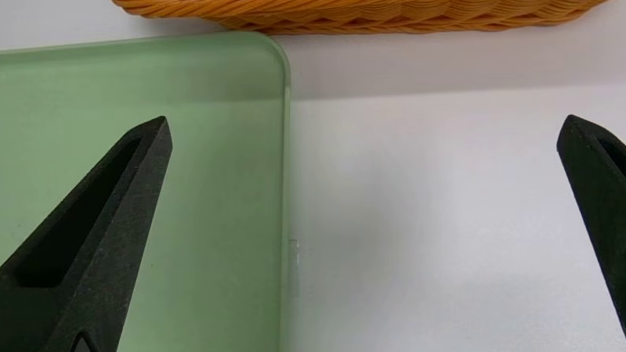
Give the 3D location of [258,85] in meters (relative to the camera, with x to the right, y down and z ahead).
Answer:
(-0.034, -0.056, 0.316)

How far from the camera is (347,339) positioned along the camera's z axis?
0.871 ft

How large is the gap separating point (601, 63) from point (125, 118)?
290mm

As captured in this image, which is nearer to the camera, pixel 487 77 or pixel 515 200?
pixel 515 200

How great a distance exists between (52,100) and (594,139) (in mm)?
332

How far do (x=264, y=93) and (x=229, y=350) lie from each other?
0.490ft

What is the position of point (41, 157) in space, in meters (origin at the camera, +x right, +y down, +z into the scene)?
(-0.173, -0.012, 0.325)

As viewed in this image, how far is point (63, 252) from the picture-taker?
0.082m

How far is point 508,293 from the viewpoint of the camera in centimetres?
26.0

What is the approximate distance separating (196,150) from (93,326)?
239 mm

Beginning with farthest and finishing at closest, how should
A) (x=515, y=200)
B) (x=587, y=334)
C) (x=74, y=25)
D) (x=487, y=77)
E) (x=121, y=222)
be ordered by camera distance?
(x=74, y=25)
(x=487, y=77)
(x=515, y=200)
(x=587, y=334)
(x=121, y=222)

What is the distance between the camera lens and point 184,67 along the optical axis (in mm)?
328

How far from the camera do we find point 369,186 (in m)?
0.288

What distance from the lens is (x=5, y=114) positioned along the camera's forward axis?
33.9cm

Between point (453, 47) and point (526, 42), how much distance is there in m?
0.043

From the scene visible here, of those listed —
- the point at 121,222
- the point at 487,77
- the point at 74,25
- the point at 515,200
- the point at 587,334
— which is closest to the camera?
the point at 121,222

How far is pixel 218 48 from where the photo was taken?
0.326 metres

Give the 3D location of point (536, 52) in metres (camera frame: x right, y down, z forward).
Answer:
(0.133, -0.073, 0.297)

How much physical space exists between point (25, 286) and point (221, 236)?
22.0cm

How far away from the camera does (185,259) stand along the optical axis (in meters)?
0.290

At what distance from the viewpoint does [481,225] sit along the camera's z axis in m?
0.272

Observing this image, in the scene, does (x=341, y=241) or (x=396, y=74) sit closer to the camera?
(x=341, y=241)

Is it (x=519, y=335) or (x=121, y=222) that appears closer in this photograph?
(x=121, y=222)
